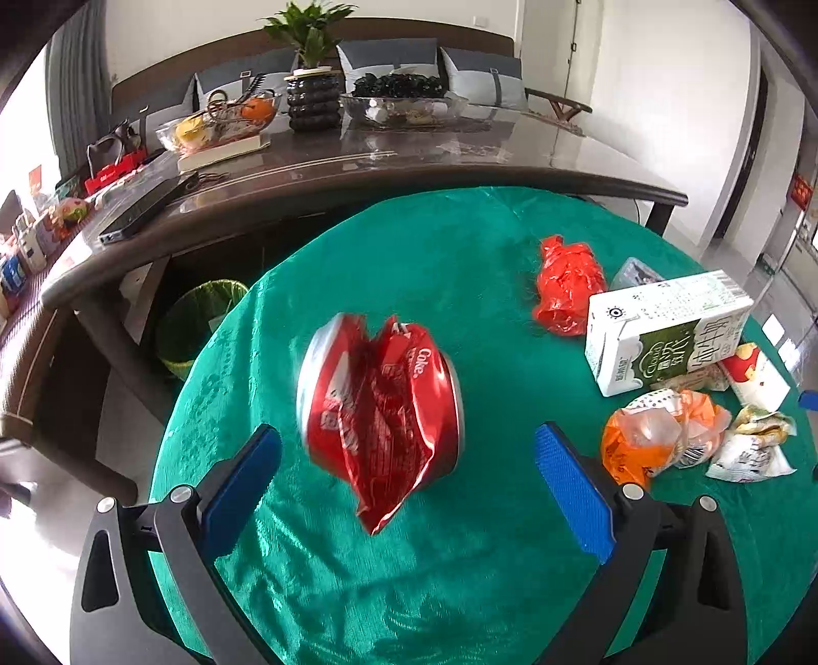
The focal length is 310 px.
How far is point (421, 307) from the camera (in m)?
0.202
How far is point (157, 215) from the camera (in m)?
0.254
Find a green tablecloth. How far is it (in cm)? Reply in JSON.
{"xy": [459, 573], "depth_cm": 10.1}
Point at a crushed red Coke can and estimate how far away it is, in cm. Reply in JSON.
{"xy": [381, 403], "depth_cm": 10.5}
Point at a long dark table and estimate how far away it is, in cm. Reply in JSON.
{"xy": [409, 168], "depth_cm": 30.7}
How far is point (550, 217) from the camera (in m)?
0.308
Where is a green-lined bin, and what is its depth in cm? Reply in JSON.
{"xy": [195, 322], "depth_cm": 54.8}
